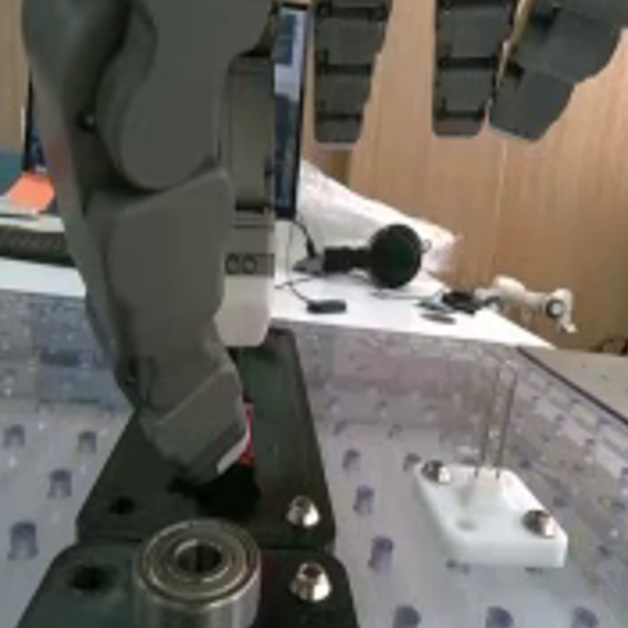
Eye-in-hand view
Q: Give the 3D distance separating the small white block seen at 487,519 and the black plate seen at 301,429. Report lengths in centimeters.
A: roughly 7.2 cm
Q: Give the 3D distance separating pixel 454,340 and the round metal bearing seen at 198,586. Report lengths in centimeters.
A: roughly 32.6 cm
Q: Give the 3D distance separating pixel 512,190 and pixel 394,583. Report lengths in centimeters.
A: roughly 282.0 cm
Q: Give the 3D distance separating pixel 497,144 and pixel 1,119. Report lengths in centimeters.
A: roughly 258.9 cm
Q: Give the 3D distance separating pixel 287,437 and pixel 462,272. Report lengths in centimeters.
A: roughly 266.4 cm
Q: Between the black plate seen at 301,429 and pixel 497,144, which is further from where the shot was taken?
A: pixel 497,144
